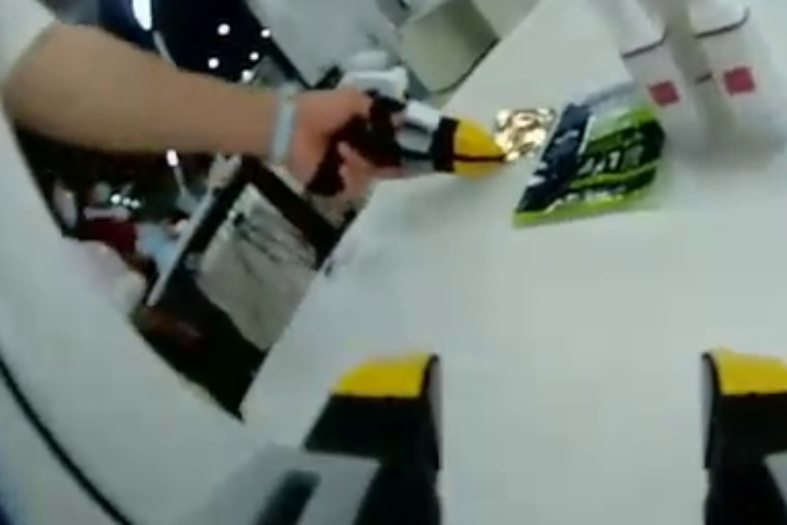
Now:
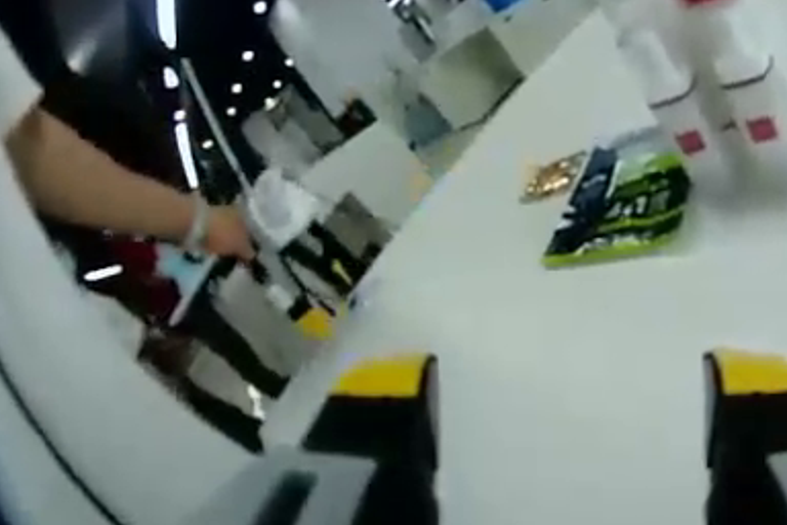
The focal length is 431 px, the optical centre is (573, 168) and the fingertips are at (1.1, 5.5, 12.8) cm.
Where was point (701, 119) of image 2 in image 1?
[675, 70]
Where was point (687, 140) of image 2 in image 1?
[660, 91]
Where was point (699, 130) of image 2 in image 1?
[673, 81]
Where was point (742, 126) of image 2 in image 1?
[718, 77]
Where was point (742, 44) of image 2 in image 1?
out of view
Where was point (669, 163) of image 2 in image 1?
[642, 117]
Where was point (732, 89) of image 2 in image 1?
[706, 37]
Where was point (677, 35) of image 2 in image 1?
out of view
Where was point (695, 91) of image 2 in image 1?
[668, 40]
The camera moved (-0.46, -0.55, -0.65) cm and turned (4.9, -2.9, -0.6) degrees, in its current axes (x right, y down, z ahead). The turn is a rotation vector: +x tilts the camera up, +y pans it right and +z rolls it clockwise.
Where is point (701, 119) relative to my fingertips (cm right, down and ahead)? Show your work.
Match in image 1: (675, 70)
Lens distortion: too large to triangulate
Estimated depth ≈ 23.1 cm
Right of the camera ≈ 7.1 cm
Down from the camera ≈ -2.7 cm
Offset = (right, down, depth) - fingertips = (7.1, -2.7, 23.1) - (1.1, 5.5, 12.8) = (6.0, -8.2, 10.3) cm
Between the fingers? no
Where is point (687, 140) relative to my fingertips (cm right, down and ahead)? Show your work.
Match in image 1: (660, 91)
Lens distortion: too large to triangulate
Estimated depth ≈ 24.1 cm
Right of the camera ≈ 6.6 cm
Down from the camera ≈ -1.6 cm
Offset = (right, down, depth) - fingertips = (6.6, -1.6, 24.1) - (1.1, 5.5, 12.8) = (5.5, -7.1, 11.3) cm
Between the fingers? no
